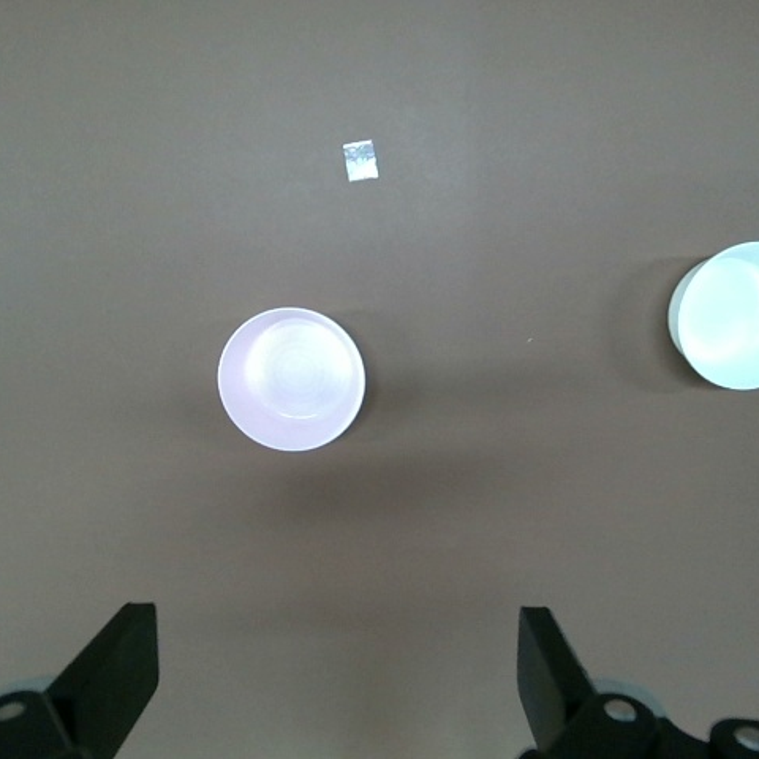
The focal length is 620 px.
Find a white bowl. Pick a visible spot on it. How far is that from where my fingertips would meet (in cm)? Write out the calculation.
Where the fingertips would meet: at (341, 618), depth ≈ 16.4 cm
White bowl: at (291, 367), depth ≈ 54.0 cm
Ahead = object depth - fingertip depth = 54.0 - 16.4 = 37.6 cm
Right of the fingertips ≈ -6.7 cm
Down from the fingertips ≈ -7.9 cm
Straight-line distance = sqrt(ahead^2 + right^2 + down^2) = sqrt(37.6^2 + (-6.7)^2 + (-7.9)^2) = 39.0 cm
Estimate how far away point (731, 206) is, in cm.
51.4
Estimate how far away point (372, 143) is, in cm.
50.2
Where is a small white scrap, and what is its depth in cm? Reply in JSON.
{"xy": [359, 154], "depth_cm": 50.4}
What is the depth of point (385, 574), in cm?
58.6
